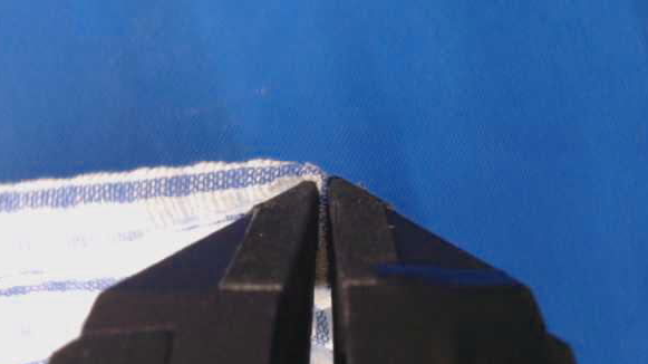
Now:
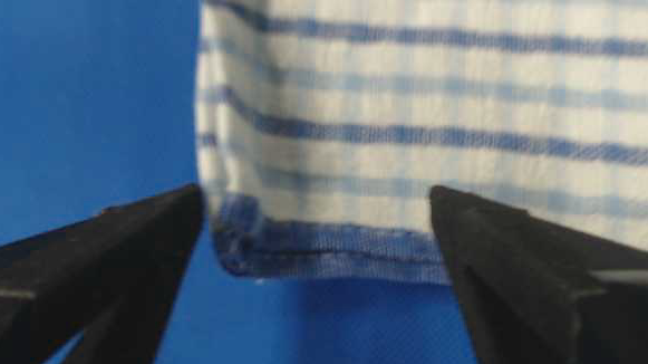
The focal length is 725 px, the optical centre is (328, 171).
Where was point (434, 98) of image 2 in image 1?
out of view
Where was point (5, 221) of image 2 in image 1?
out of view
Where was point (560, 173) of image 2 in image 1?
out of view
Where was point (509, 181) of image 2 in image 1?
out of view
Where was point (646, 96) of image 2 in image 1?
out of view
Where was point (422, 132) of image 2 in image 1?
out of view
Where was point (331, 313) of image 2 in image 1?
out of view
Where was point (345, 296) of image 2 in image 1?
out of view
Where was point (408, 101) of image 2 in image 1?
out of view
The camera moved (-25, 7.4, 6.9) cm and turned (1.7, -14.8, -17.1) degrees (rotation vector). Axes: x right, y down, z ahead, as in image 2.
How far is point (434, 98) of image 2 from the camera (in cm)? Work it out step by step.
Match in image 1: out of view, so can't triangulate
Depth by eye ≈ 18.5 cm
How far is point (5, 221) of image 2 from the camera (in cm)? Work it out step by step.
Match in image 1: out of view, so can't triangulate
Depth by eye ≈ 20.4 cm
